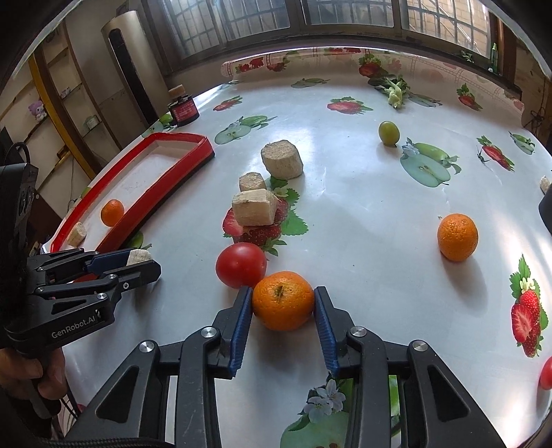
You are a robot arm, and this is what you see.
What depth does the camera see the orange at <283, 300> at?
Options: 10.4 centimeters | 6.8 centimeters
10.4 centimeters

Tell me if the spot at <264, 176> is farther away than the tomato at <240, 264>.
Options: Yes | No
Yes

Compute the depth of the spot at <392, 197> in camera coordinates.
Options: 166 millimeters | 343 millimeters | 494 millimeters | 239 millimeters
166 millimeters

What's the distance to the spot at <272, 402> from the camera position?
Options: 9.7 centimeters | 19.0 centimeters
9.7 centimeters

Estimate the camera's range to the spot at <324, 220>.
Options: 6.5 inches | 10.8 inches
6.5 inches

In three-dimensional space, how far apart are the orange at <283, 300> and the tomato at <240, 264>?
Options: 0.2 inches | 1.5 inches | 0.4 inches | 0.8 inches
1.5 inches

